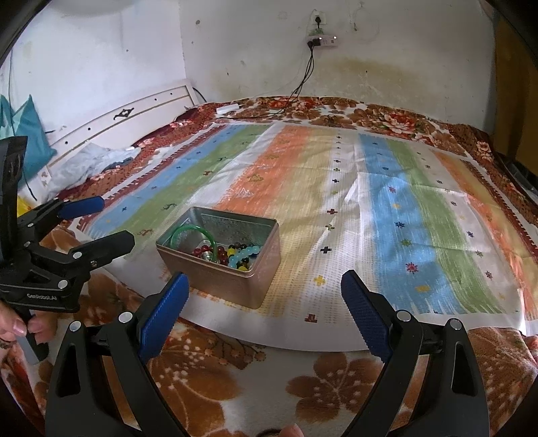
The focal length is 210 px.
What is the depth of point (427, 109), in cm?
78.8
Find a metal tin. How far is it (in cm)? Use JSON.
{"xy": [245, 288], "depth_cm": 20.9}
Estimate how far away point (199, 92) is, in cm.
126.4
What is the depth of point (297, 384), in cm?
14.9
